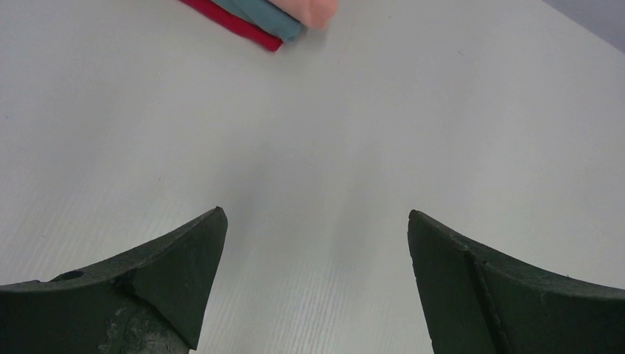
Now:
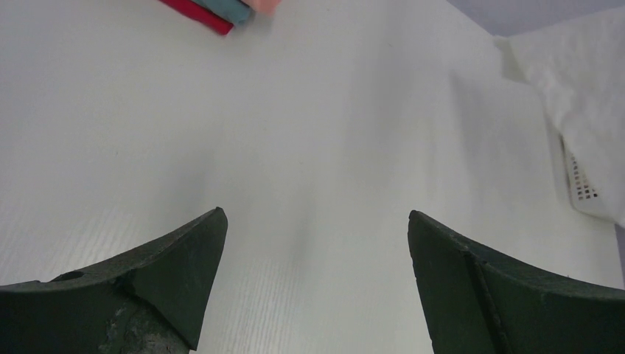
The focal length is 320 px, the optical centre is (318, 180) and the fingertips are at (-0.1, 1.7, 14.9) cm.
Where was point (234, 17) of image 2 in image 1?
[283, 33]
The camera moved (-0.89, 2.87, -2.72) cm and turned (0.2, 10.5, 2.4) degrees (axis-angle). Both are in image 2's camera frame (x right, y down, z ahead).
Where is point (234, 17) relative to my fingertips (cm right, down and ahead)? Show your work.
In image 1: (283, 33)
Lens distortion: small, but there's too little parallax to triangulate reliably
Depth ≈ 32.6 cm
Right of the camera ≈ -8.7 cm
Down from the camera ≈ -16.8 cm
From the fingertips = (right, down, depth) − fingertips = (-8.7, -16.8, 32.6) − (-0.1, 1.7, 14.9) = (-8.6, -18.5, 17.7) cm
Between the fingers? no
